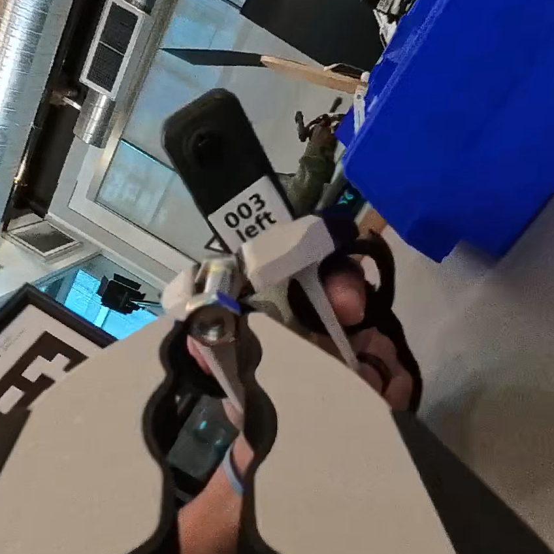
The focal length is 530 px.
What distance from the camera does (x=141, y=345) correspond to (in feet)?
0.35

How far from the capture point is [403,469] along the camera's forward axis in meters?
0.08

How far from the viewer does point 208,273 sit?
0.15m

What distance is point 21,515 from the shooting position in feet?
0.21

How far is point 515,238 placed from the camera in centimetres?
31.5

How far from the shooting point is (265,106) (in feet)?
15.76

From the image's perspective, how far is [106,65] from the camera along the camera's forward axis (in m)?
4.40

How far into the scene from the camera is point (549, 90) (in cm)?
29.5
